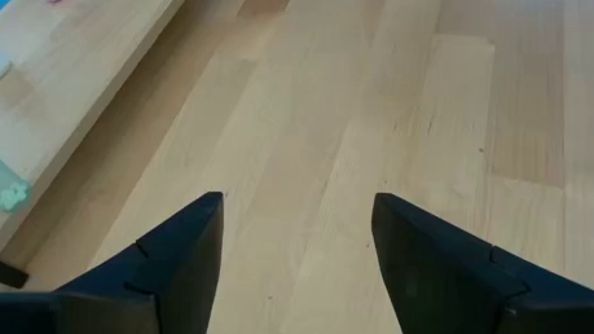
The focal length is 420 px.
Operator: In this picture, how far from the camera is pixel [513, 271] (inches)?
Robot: 2.7 in
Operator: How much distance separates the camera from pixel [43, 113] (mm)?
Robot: 308 mm
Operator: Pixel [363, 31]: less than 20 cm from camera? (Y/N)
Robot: N
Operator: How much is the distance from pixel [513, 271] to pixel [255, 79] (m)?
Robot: 0.312 m
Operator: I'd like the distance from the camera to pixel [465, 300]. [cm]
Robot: 7.0 cm
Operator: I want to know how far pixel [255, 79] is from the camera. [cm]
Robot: 35.9 cm
